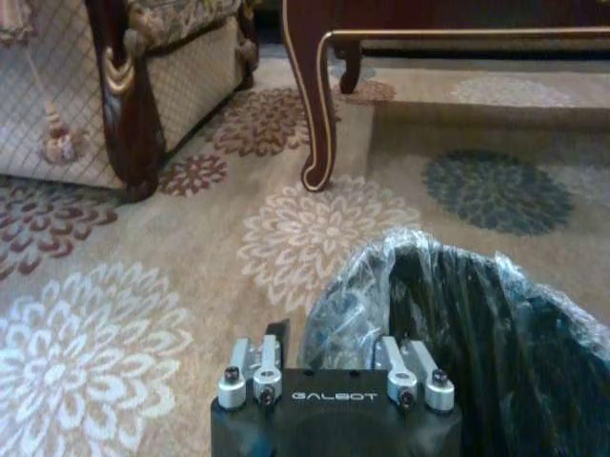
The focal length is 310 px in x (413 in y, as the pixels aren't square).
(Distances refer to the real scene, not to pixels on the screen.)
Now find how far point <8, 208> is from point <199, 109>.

Straight line: 60.0 centimetres.

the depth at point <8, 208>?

The depth is 88.7 centimetres.

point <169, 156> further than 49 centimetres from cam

Yes.

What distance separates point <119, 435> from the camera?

Roughly 45.2 centimetres from the viewpoint.

